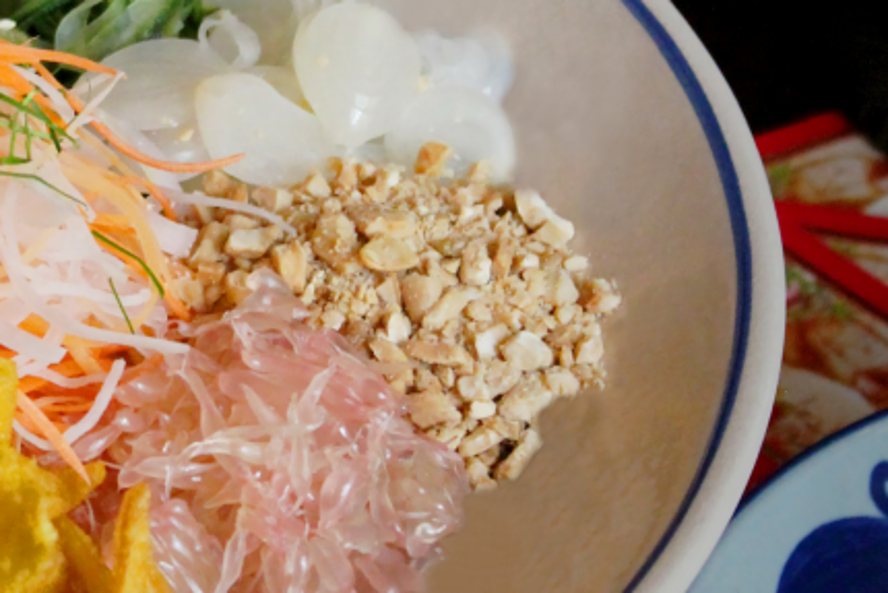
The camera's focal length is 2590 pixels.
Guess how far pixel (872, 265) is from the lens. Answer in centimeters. It's 72.7 cm away.
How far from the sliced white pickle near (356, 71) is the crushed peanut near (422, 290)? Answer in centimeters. ~6.2 cm
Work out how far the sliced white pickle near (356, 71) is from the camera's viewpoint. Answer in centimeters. The sliced white pickle near (356, 71) sits about 64.2 cm away.
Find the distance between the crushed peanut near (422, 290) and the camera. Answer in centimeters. Close to 61.5 cm.
